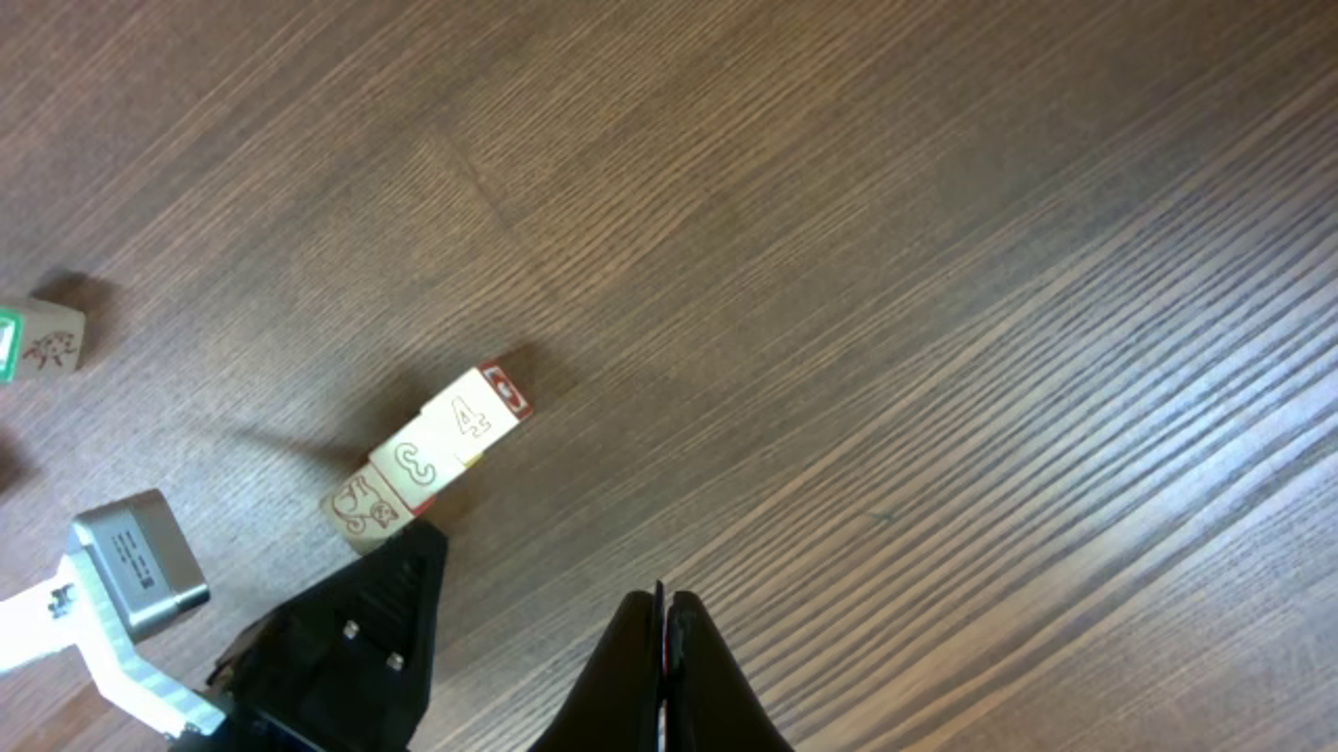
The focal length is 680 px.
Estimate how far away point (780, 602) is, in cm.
31.3
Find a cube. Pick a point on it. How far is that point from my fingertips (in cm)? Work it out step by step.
Where the fingertips would meet: at (661, 623), depth: about 9.5 cm
Cube: at (38, 324), depth: about 28.5 cm
Ahead = object depth - fingertip depth = 28.5 - 9.5 = 19.0 cm
Right of the fingertips: about -26.4 cm
Down from the fingertips: about -5.6 cm
Distance = sqrt(ahead^2 + right^2 + down^2) = sqrt(19.0^2 + (-26.4)^2 + (-5.6)^2) = 33.0 cm
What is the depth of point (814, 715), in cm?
31.9
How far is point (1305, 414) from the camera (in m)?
0.30
